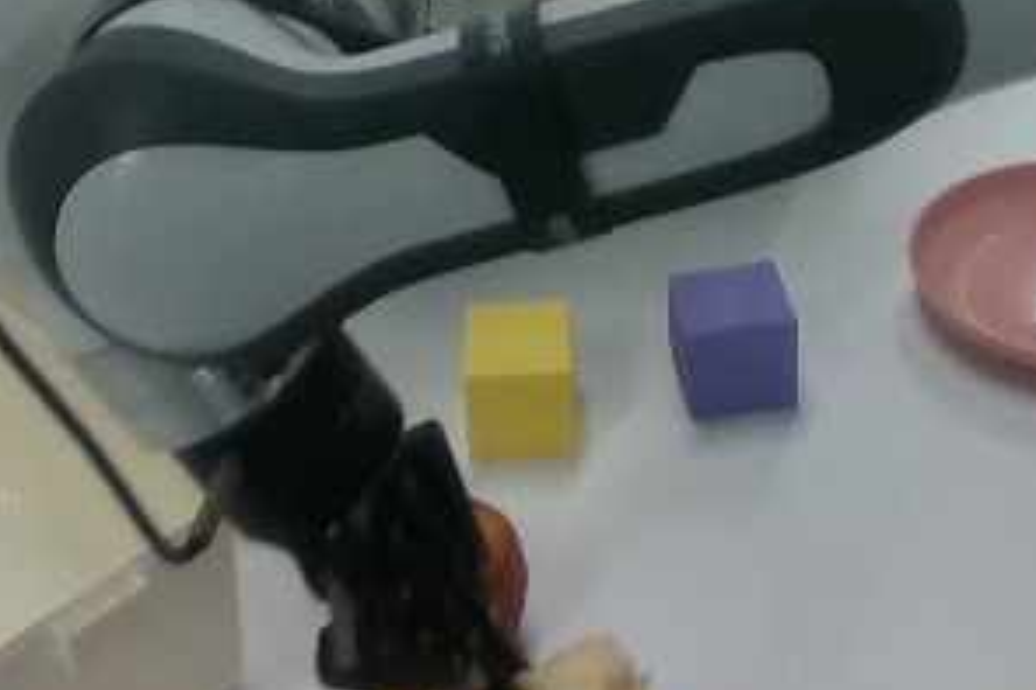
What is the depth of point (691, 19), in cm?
53.9
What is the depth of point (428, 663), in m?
0.75
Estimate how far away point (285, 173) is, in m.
0.56
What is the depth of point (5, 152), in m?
0.66
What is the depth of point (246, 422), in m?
0.74
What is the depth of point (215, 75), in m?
0.56
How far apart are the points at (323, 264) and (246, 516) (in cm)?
19.8
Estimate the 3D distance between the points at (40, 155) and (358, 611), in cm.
24.3
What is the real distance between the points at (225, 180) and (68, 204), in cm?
4.4
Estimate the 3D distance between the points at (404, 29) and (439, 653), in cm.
24.1
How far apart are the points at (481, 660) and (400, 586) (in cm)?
5.6
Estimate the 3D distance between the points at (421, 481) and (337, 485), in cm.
6.1
